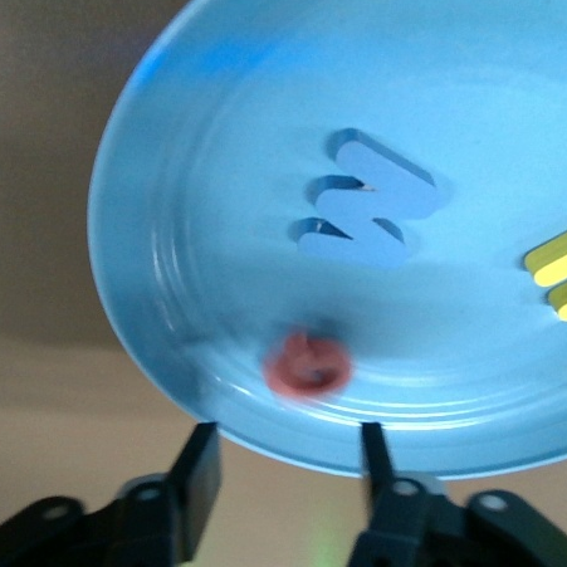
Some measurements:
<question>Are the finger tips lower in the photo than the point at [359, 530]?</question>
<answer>No.</answer>
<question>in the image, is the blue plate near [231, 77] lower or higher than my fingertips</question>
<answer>The blue plate near [231, 77] is higher in the image.</answer>
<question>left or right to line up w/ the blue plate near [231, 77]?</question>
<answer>The blue plate near [231, 77] lies to the gripper's left.</answer>
